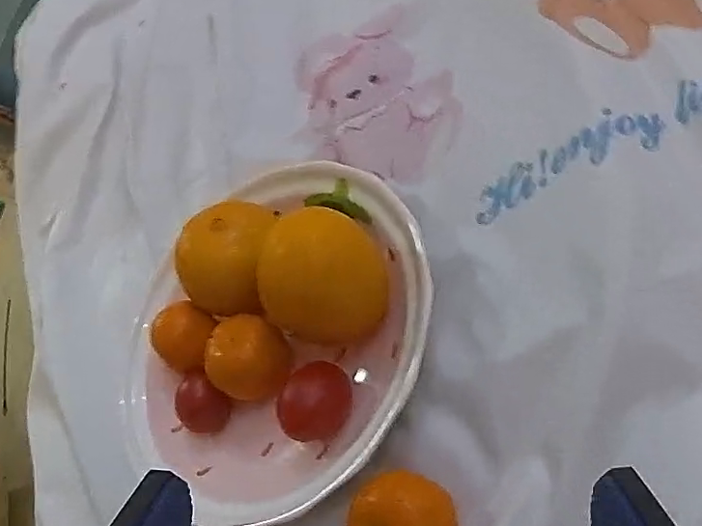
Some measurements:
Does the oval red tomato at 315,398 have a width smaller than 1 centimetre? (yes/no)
no
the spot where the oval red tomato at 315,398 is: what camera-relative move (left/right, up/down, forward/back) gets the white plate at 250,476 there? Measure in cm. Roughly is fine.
right: 4 centimetres / up: 4 centimetres / back: 2 centimetres
